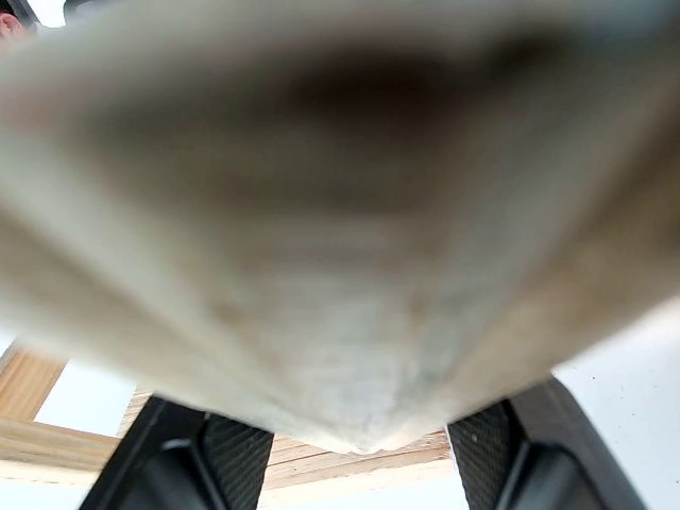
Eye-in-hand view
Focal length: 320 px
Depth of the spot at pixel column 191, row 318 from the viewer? The depth is 0.048 metres.
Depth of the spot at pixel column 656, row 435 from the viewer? The depth is 0.191 metres.
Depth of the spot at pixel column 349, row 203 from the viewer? The depth is 0.039 metres.
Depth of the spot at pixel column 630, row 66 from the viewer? The depth is 0.035 metres.
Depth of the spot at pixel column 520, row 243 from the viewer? The depth is 0.041 metres.
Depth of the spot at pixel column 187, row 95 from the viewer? The depth is 0.036 metres.
